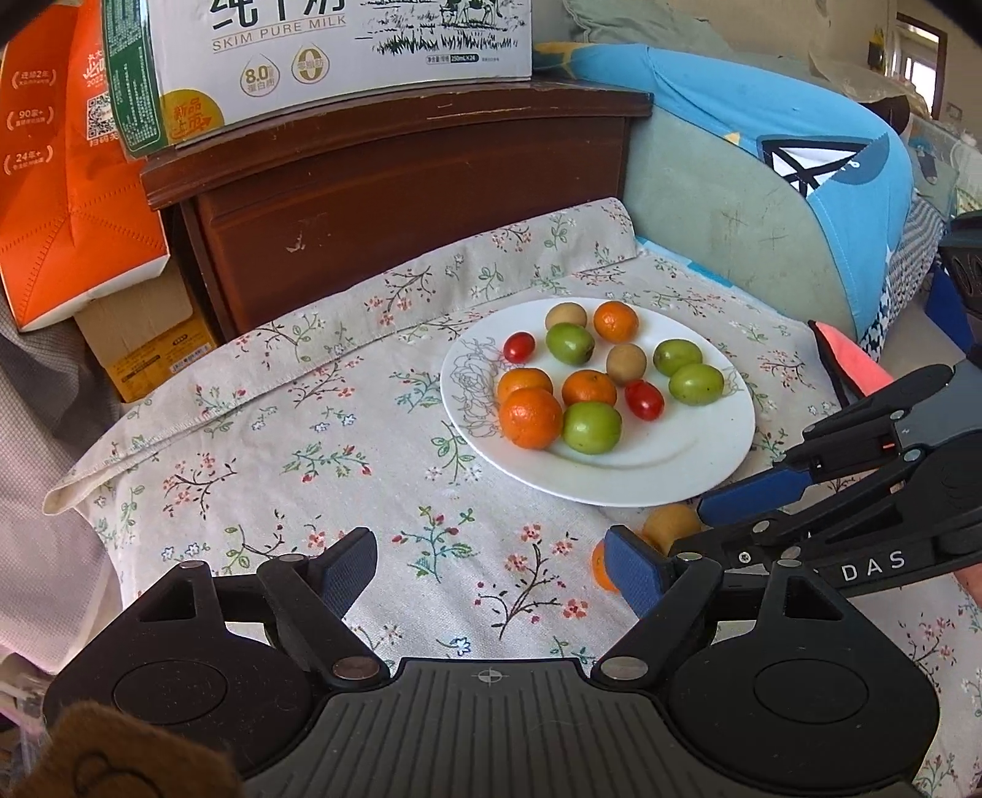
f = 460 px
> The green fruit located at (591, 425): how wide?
The width of the green fruit located at (591, 425) is 3.1 cm.
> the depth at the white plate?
Measured from the camera, the white plate is 24.3 cm away.
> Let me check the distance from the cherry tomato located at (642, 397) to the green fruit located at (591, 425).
Measured in 3D, the distance from the cherry tomato located at (642, 397) to the green fruit located at (591, 425) is 5.1 cm.
